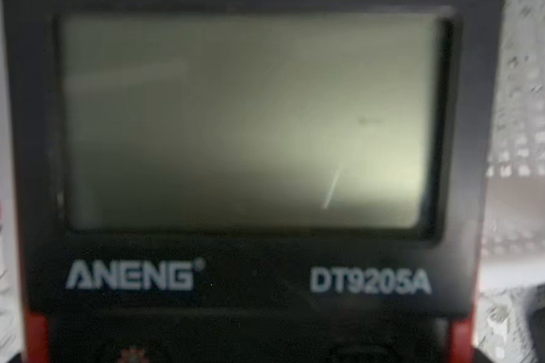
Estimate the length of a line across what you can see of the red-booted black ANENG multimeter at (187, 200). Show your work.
Actual span ≈ 6.9 cm
Opposite edges: (14, 200), (482, 200)
Span in the image = 482 − 14 = 468 px
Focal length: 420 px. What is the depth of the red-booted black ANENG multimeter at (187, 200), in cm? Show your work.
Distance from the camera = focal length × actual span ÷ span in the image = 420 × 6.9 ÷ 468 = 6.2 cm
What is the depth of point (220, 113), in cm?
6.0
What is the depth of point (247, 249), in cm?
6.3
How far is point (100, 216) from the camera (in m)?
0.063
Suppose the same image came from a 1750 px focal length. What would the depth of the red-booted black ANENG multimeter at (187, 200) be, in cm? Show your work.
Distance from the camera = focal length × actual span ÷ span in the image = 1750 × 6.9 ÷ 468 = 25.8 cm
